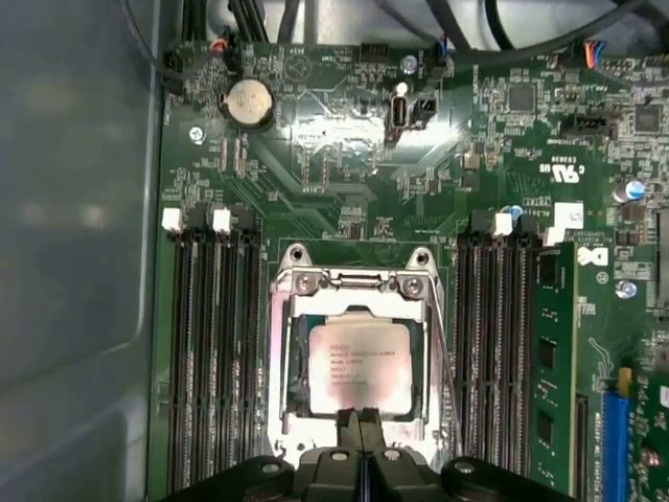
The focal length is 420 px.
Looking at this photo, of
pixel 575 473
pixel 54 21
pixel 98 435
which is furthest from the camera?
pixel 575 473

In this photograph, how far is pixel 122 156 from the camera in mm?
160

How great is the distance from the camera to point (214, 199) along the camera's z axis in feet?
0.61

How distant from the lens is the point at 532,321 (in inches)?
7.04

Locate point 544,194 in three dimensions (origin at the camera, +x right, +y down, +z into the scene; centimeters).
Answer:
(9.6, -2.9, 18.7)

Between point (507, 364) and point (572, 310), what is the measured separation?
0.04 metres

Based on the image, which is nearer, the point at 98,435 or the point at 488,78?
the point at 98,435

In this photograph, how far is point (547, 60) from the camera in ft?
0.62

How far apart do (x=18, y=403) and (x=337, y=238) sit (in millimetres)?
124

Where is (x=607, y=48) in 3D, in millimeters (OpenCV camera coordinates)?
(134, -102, 200)

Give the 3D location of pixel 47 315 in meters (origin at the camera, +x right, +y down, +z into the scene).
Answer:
(-0.083, 0.017, 0.119)

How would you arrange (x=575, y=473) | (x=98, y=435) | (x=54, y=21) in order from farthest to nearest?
1. (x=575, y=473)
2. (x=98, y=435)
3. (x=54, y=21)

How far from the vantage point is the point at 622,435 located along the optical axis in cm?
17.4

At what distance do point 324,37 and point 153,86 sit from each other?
8.5 centimetres

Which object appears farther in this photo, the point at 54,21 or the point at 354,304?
the point at 354,304

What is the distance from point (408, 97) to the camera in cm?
18.8

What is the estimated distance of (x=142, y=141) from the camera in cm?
17.5

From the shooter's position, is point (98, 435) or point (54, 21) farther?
point (98, 435)

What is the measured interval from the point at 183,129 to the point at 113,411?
4.83 inches

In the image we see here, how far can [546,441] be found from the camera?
0.17 meters

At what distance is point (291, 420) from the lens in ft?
0.59

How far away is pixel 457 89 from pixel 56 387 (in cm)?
19.4

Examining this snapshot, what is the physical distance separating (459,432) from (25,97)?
0.645 feet
